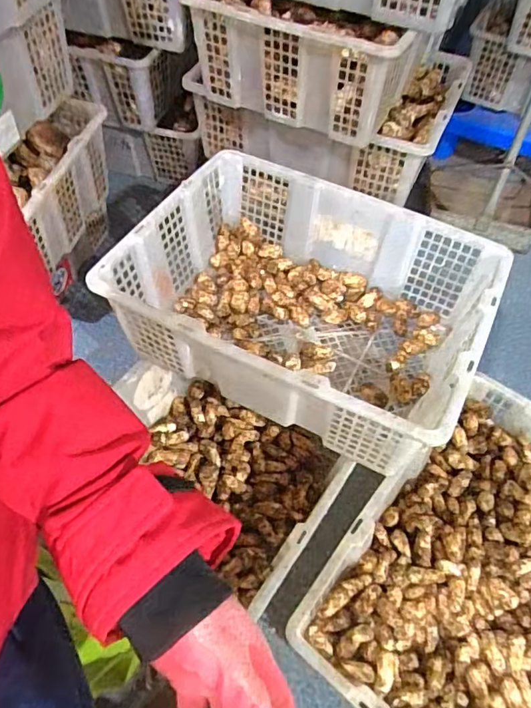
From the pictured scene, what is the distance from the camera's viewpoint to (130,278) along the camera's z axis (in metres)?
0.71

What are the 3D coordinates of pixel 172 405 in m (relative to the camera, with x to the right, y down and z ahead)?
(-0.161, 0.089, 0.870)

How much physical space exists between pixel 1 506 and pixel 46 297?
142 millimetres

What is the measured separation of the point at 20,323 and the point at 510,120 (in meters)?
1.32

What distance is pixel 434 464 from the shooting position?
76.1 cm

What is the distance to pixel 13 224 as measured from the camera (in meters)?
0.27

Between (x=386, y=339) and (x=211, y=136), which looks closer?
(x=386, y=339)

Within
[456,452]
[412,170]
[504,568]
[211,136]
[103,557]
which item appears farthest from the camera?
[211,136]

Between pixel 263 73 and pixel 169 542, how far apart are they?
0.74 meters

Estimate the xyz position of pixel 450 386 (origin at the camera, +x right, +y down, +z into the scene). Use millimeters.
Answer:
(217, 38, 586)

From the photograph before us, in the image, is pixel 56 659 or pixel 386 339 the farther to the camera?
pixel 386 339

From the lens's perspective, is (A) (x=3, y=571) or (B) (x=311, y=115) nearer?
(A) (x=3, y=571)

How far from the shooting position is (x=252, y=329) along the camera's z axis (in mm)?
777

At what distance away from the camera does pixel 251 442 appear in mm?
845

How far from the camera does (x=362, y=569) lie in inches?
26.01

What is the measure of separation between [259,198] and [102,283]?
1.092 feet

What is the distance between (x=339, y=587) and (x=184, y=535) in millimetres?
404

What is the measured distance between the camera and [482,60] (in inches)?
44.97

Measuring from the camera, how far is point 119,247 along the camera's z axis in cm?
66.8

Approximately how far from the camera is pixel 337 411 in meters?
0.58

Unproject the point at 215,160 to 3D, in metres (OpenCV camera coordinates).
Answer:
(-0.082, -0.317, 0.828)

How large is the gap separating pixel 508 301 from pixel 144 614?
0.97 metres

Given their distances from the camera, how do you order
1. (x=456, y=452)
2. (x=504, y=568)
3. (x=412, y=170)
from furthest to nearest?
(x=412, y=170)
(x=456, y=452)
(x=504, y=568)
